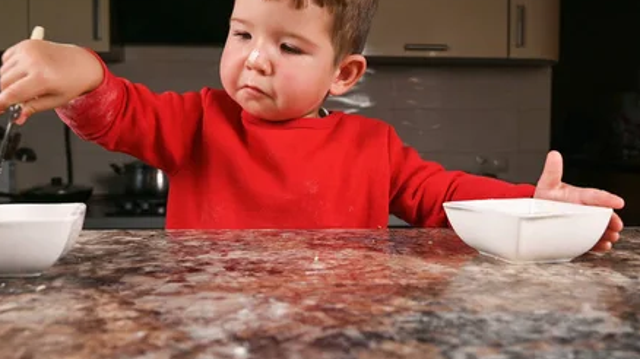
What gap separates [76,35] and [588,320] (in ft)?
8.48

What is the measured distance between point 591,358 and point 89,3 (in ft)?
8.69

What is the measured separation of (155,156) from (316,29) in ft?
1.12

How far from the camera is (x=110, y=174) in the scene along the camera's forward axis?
10.1 feet

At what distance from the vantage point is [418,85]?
3237mm

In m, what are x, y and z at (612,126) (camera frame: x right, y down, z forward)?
(1.78, -0.33, 4.55)

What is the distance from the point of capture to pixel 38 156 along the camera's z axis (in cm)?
303

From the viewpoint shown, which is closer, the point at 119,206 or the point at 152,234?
the point at 152,234

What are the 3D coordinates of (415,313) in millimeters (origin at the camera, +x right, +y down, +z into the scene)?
(63, 88, 492)

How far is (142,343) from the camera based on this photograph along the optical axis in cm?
41

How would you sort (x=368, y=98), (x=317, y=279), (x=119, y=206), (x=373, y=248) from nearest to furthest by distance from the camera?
(x=317, y=279) < (x=373, y=248) < (x=119, y=206) < (x=368, y=98)

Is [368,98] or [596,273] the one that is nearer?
[596,273]

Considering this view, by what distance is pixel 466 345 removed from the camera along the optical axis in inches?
16.6

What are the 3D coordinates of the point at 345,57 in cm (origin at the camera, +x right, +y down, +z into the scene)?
(4, -21, 125)

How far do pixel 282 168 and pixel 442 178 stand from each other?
0.89 feet

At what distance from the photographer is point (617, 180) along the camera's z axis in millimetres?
4305

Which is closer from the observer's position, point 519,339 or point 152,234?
point 519,339

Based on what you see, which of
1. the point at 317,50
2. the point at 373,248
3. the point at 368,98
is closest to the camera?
the point at 373,248

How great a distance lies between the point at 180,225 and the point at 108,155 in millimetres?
1918

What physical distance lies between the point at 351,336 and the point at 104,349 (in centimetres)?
14

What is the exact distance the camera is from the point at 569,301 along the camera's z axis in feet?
1.76

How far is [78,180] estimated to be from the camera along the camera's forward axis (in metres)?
3.07

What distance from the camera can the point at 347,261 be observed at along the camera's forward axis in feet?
2.25
